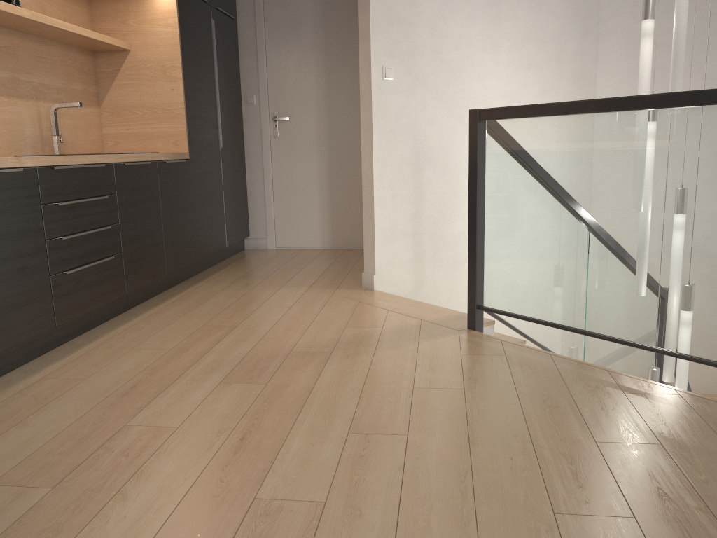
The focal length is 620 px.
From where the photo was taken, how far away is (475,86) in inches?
159

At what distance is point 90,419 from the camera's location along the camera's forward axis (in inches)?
79.7

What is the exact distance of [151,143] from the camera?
4150mm

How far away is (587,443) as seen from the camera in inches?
70.0

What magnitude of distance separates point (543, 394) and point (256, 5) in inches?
164

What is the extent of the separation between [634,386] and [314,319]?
5.07ft

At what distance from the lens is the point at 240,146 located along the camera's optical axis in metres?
5.20

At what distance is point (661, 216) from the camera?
7.04 feet

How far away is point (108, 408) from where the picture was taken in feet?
6.92

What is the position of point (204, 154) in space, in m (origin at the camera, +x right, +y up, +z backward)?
(-1.09, 0.81, -4.42)

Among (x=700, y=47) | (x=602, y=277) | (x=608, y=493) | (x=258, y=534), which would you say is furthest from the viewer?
(x=700, y=47)

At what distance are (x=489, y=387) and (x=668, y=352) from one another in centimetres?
64

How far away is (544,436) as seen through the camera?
1827 millimetres

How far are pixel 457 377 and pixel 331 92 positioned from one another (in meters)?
3.44

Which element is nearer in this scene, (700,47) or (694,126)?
(694,126)

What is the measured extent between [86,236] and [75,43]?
4.99ft

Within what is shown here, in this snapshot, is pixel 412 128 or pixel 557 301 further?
pixel 412 128

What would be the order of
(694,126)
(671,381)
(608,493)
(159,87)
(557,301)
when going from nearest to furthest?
(608,493) < (694,126) < (557,301) < (671,381) < (159,87)

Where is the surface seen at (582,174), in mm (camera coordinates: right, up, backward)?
(852, 361, -2364)

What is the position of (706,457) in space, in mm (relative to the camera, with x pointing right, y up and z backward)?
(944, -510, -1686)

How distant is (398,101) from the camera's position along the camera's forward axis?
12.0 ft

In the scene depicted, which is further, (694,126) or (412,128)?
(412,128)

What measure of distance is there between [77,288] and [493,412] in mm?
1979
